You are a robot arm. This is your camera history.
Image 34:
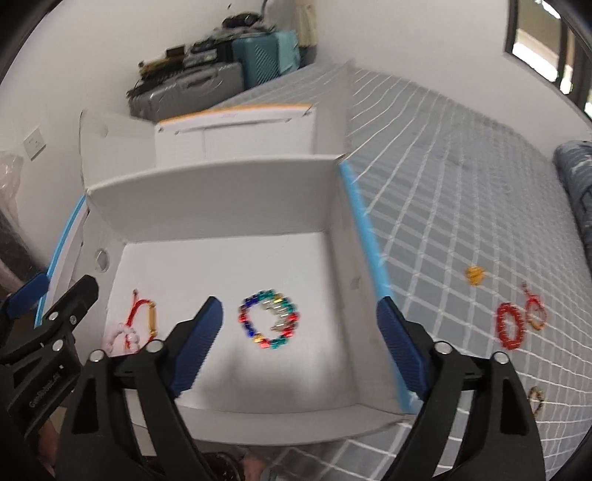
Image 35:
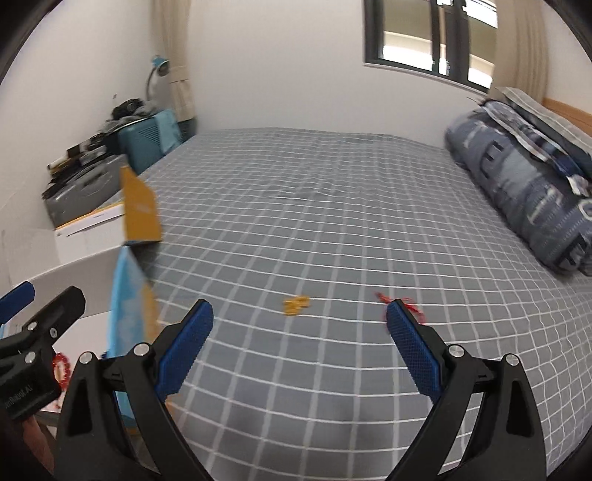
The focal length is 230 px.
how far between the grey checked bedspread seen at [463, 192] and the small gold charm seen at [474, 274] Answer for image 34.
About 9.1 in
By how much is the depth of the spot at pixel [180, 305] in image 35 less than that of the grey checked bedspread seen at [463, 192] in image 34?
3.8 in
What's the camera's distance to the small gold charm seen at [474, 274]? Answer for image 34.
About 10.7 in
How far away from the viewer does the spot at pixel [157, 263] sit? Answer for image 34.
About 10.6 in
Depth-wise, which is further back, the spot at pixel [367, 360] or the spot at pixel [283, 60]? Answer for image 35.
The spot at pixel [283, 60]
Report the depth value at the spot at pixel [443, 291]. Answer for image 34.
About 10.2 in
